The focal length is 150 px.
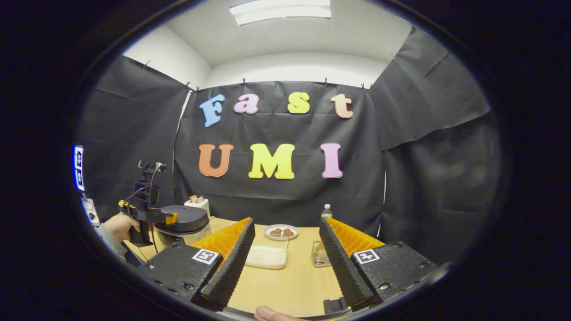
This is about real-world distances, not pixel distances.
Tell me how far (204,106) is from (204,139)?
0.368 meters

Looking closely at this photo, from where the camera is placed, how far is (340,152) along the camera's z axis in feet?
3.501

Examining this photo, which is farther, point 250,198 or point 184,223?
point 250,198

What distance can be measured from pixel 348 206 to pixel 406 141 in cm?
70.5

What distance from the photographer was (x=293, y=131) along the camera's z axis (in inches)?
45.10

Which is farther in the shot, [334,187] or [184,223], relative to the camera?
[334,187]

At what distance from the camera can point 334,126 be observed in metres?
1.134

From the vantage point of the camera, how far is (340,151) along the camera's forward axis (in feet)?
3.505

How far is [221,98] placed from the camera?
1107mm

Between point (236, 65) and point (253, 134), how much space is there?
1.452 metres

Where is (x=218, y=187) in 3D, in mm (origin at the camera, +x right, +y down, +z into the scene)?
(-528, 215, 1020)

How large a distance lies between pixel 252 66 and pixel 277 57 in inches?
15.52

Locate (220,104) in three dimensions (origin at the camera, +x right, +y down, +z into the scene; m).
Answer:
(-0.596, -0.605, 1.100)

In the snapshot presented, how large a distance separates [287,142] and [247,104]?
54.2 centimetres

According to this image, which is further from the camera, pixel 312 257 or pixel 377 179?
pixel 377 179

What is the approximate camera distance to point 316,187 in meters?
1.042

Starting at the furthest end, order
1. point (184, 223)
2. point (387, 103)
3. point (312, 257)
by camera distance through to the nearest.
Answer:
point (387, 103) → point (312, 257) → point (184, 223)

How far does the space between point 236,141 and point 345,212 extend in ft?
3.548

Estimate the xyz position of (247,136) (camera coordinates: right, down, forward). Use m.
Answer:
(-0.323, -0.255, 1.139)

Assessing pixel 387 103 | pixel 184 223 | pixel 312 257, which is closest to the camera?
pixel 184 223

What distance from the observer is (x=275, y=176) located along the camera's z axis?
110.1cm

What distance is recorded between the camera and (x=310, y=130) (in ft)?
3.751

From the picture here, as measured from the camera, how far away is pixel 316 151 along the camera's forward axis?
3.629 feet
